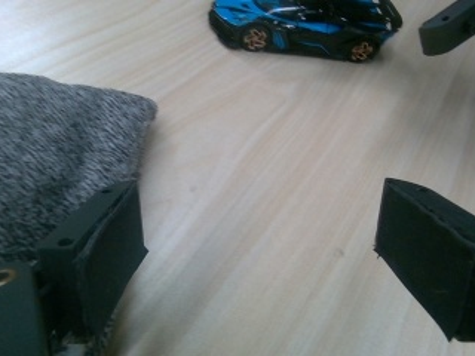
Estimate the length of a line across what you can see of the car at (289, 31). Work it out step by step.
Real span ≈ 14.4 cm
Endpoints: (214, 31), (397, 31)
Apparent span = 397 − 214 = 183 px
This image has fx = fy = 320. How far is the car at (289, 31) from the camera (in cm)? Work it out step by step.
Depth = focal length × real span / apparent span = 320 × 14.4 / 183 = 25.2 cm
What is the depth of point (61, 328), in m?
0.065
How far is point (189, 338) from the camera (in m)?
0.136
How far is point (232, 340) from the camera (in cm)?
13.9
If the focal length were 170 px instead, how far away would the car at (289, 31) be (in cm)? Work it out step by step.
Depth = focal length × real span / apparent span = 170 × 14.4 / 183 = 13.4 cm
